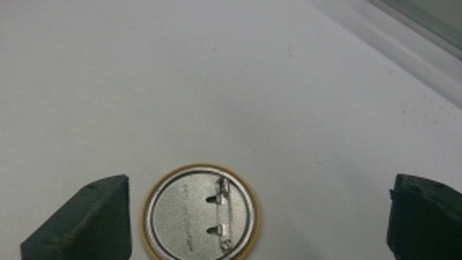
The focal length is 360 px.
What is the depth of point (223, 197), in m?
0.136
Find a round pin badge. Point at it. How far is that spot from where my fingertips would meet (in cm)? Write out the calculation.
Where the fingertips would meet: pixel (255, 194), depth ≈ 11.2 cm
Round pin badge: pixel (202, 220), depth ≈ 13.2 cm
Ahead = object depth - fingertip depth = 13.2 - 11.2 = 2.0 cm
Right of the fingertips ≈ -1.8 cm
Down from the fingertips ≈ 1.1 cm
Straight-line distance = sqrt(ahead^2 + right^2 + down^2) = sqrt(2.0^2 + (-1.8)^2 + 1.1^2) = 2.9 cm
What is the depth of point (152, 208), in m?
0.134
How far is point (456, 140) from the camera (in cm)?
14.7
